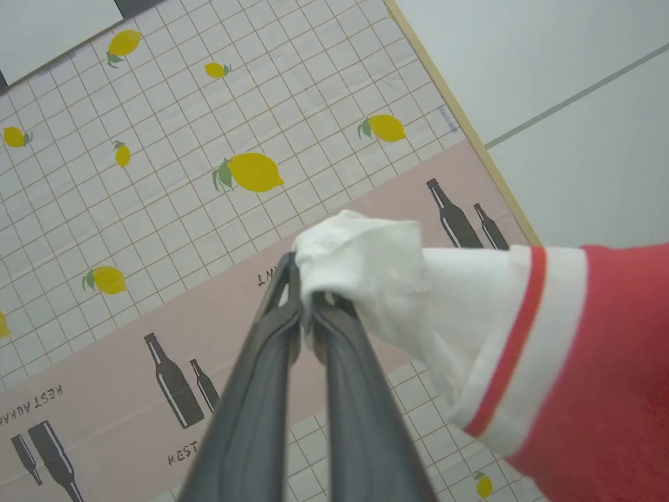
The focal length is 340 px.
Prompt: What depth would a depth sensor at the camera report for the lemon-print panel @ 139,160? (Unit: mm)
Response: 613

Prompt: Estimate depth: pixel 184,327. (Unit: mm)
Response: 609

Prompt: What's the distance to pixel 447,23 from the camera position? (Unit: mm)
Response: 712

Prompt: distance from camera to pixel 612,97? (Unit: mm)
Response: 831

